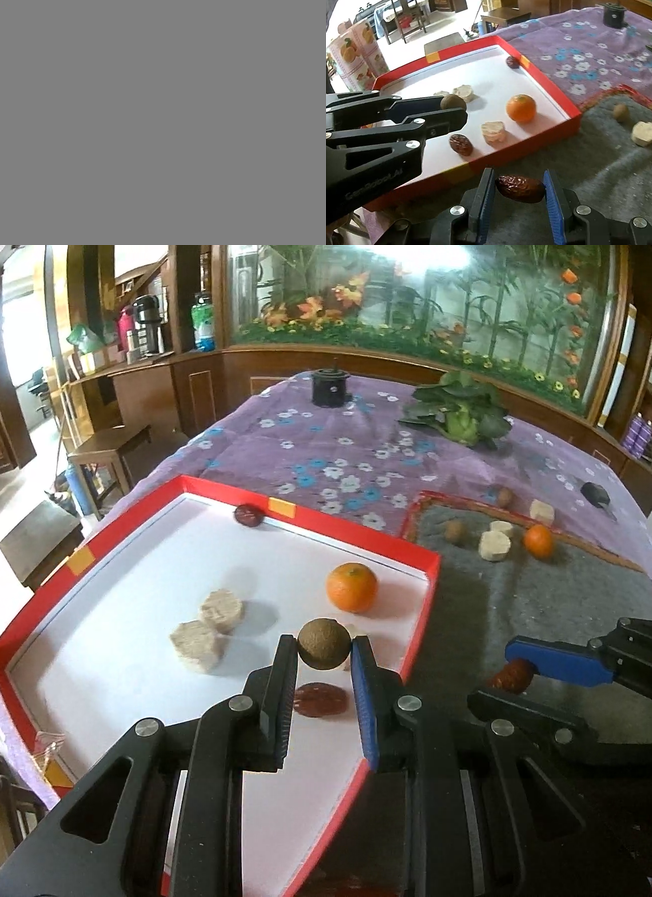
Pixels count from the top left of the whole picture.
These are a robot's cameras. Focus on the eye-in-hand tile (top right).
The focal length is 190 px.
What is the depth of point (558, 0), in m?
1.265
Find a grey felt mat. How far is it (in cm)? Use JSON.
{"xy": [622, 191], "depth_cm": 16.4}
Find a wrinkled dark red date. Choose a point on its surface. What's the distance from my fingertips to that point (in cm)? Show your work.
Where the fingertips would meet: pixel (518, 178), depth ≈ 12.9 cm
Wrinkled dark red date: pixel (520, 188), depth ≈ 10.9 cm
Forward = object depth - fingertip depth = 10.9 - 12.9 = -2.0 cm
Right of the fingertips ≈ 0.1 cm
Down from the fingertips ≈ 0.1 cm
Total distance = sqrt(forward^2 + right^2 + down^2) = sqrt((-2.0)^2 + 0.1^2 + 0.1^2) = 2.0 cm
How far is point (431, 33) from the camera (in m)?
2.547
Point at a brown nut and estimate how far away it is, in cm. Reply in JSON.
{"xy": [620, 111], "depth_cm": 20.6}
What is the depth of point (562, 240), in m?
0.066
